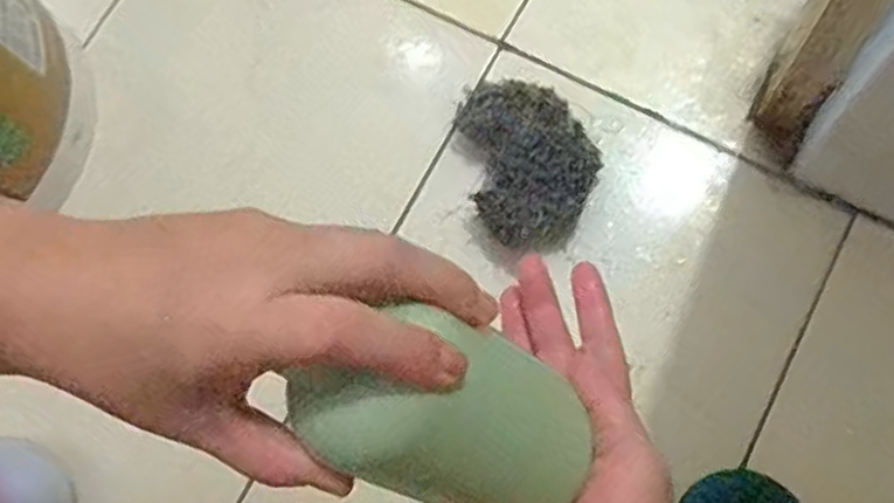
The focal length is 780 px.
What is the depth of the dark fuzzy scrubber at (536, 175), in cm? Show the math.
Edge pixels: (519, 79), (519, 251)
Physical size ~ 12.7 cm
Size in pixels = 251 - 79 = 172 px
Distance = focal length * physical size / size in pixels = 780 * 12.7 / 172 = 57.6 cm
